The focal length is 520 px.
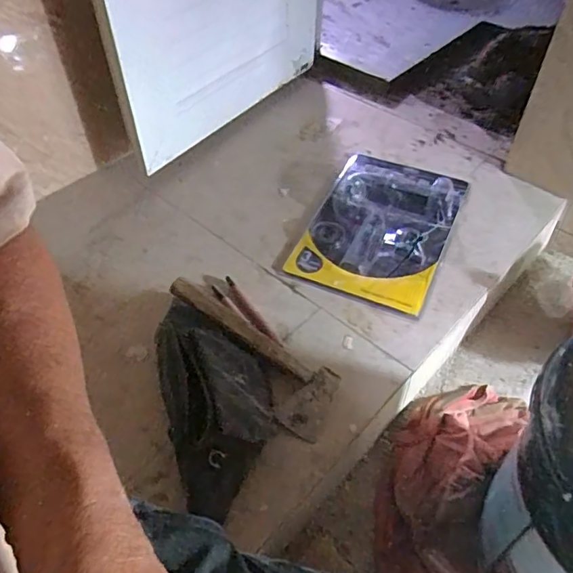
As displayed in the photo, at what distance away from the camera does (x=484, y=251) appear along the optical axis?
1025 mm

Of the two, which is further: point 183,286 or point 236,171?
point 236,171

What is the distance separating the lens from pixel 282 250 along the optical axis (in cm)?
102.5

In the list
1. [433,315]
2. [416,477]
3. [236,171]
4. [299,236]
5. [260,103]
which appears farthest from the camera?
[260,103]

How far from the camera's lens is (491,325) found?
3.599 feet

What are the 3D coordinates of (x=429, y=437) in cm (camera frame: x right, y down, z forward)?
(23.5, 24.7, 85.5)

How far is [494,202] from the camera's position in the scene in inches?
44.36

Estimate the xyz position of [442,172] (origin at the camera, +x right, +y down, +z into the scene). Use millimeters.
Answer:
(351, -257, 1171)

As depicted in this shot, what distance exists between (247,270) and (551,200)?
2.219 feet

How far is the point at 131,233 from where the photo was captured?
41.14 inches

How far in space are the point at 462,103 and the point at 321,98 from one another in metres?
0.382

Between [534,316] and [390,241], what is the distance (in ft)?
1.156

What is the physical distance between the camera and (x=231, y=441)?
69.5 centimetres

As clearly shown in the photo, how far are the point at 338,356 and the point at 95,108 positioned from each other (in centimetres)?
72.1

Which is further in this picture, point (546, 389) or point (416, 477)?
point (416, 477)

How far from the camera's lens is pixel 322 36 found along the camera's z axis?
58.57 inches

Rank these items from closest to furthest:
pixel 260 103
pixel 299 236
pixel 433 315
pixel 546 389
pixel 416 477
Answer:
pixel 546 389, pixel 416 477, pixel 433 315, pixel 299 236, pixel 260 103

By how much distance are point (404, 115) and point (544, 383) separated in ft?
3.131

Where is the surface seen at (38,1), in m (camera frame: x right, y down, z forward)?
(-0.443, -0.508, 0.930)

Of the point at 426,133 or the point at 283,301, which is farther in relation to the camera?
the point at 426,133

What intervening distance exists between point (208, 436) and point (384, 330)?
0.358m

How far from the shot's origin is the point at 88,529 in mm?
193

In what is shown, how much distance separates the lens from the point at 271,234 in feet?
3.481
